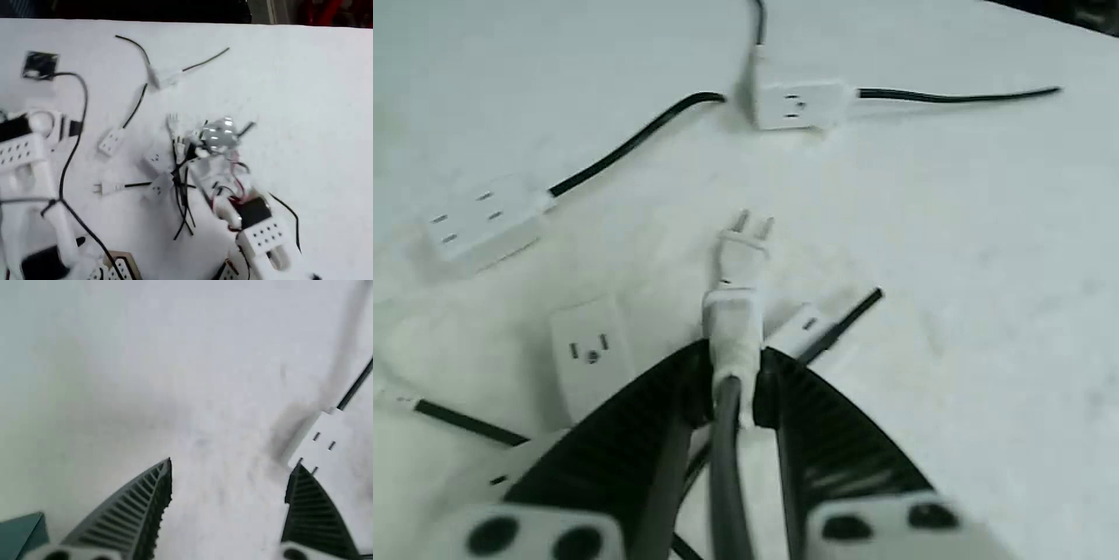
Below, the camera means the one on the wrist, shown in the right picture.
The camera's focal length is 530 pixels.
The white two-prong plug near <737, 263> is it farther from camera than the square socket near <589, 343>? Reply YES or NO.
YES.
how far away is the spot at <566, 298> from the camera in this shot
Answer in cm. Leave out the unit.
24.2
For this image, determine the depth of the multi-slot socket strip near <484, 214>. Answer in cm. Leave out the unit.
25.1
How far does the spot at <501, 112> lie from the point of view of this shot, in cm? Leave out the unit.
30.8
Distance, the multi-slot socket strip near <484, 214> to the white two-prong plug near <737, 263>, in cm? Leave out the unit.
12.2
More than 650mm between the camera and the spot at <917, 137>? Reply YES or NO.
NO.
